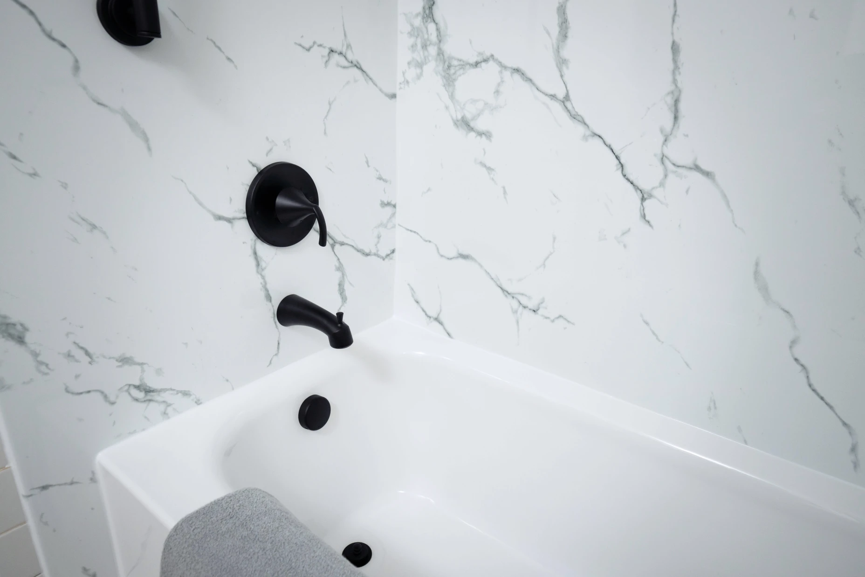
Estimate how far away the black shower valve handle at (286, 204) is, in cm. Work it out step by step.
Edges: (285, 162), (285, 247)
Actual span: about 14.4 cm
Apparent span = 247 - 162 = 85 px
Focal length: about 490 px
Distance = focal length * actual span / apparent span = 490 * 14.4 / 85 = 83.0 cm
